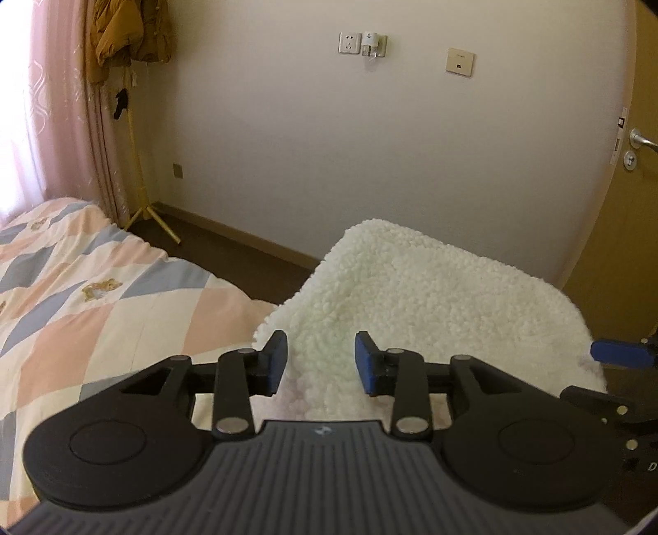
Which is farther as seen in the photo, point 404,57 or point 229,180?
point 229,180

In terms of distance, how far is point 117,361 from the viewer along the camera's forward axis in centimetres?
30.1

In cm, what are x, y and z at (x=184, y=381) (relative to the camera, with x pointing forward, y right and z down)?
(8.2, -4.2, 3.6)

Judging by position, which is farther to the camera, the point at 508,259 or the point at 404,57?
the point at 508,259

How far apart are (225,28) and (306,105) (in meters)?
0.556

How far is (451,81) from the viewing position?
0.829 m

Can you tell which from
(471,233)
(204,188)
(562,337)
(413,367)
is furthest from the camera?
(204,188)

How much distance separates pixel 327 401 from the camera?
0.467 ft

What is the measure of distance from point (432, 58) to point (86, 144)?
157.1 cm

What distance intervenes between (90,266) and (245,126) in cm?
101.0

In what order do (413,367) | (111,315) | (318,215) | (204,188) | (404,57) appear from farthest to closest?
(204,188)
(318,215)
(404,57)
(111,315)
(413,367)

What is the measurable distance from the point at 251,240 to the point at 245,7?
3.846ft

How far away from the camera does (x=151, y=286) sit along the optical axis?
0.416 metres

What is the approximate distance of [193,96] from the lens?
1267 mm

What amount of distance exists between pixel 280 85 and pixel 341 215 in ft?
1.994

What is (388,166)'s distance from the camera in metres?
1.091

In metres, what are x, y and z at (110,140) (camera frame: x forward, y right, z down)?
(1.233, -1.118, -0.641)

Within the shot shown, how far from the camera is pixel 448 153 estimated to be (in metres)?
0.969

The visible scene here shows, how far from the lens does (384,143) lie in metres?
1.052

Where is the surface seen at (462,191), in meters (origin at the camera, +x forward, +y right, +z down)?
(1.014, 0.501, -0.260)

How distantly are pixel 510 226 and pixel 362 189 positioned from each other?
59.6 centimetres

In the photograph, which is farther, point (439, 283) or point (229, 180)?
point (229, 180)

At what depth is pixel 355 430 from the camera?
0.196ft
